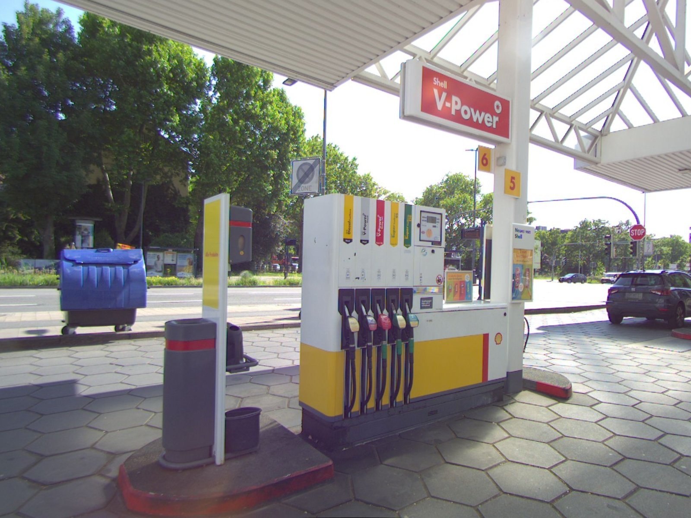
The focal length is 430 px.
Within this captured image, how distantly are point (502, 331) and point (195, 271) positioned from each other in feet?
10.9

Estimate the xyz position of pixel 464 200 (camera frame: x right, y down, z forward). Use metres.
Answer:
(20.50, -9.62, 72.87)

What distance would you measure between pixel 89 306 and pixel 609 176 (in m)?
17.7

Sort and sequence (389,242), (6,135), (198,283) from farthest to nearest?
(6,135) → (389,242) → (198,283)

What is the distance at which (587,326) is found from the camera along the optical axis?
33.9 feet

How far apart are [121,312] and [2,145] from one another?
30607 millimetres

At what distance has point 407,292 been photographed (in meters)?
3.74

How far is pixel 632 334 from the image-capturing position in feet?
29.7

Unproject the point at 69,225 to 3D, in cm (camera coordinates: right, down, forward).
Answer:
(-2513, -295, 3936)

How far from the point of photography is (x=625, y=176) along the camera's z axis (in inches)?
655

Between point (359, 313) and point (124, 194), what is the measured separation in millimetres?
40344

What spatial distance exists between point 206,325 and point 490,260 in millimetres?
5663

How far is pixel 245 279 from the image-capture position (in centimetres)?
2604

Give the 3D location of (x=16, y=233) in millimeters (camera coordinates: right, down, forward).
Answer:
(-26894, -1976, 35444)

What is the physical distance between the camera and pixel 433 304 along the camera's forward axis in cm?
394

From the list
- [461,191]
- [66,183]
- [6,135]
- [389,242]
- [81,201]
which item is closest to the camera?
[389,242]

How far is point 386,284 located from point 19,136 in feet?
117

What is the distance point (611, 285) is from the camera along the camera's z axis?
11927 millimetres

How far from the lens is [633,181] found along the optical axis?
1738 centimetres

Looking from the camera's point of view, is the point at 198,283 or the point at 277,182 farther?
the point at 277,182

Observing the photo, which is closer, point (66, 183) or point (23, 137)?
point (23, 137)

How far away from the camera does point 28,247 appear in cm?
3684

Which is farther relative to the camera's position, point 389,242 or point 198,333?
point 198,333
